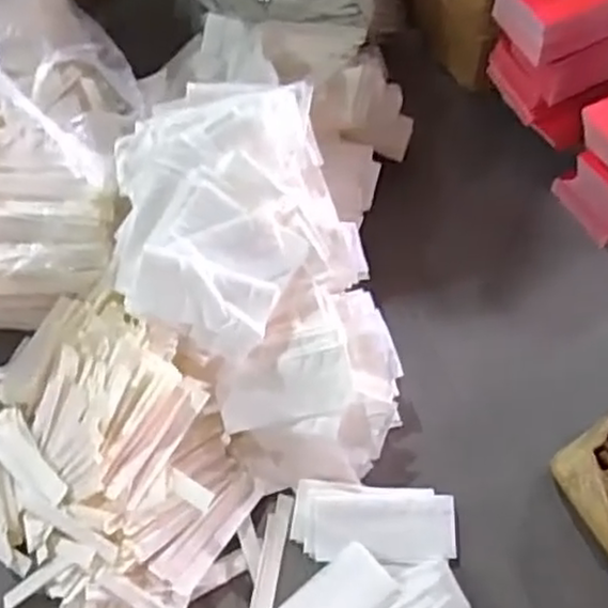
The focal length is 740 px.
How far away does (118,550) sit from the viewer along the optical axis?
47.2cm

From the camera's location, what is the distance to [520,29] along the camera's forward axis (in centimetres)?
62.9

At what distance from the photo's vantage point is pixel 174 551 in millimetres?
487

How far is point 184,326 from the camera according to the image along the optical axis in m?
0.513

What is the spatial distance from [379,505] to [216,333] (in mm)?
168

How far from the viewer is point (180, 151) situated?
0.540 metres

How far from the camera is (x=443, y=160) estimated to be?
2.331 feet

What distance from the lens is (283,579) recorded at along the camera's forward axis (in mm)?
497

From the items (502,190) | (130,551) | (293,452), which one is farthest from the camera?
(502,190)

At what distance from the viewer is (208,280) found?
1.674ft

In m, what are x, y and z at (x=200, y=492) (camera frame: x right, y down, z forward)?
(-0.068, 0.124, 0.479)

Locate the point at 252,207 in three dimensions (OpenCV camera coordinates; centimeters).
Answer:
(-3.5, -6.5, 53.0)

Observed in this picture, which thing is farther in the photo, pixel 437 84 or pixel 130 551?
pixel 437 84

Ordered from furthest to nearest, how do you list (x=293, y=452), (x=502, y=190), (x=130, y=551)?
(x=502, y=190) → (x=293, y=452) → (x=130, y=551)

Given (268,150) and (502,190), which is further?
(502,190)

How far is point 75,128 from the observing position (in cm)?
55.3

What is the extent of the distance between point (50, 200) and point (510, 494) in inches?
15.81

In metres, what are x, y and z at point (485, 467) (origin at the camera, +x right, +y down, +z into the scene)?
(0.133, 0.120, 0.532)

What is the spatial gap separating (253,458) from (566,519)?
0.227 metres

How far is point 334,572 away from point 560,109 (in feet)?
1.399

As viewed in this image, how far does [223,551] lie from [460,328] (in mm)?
259

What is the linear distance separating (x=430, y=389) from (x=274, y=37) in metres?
0.334
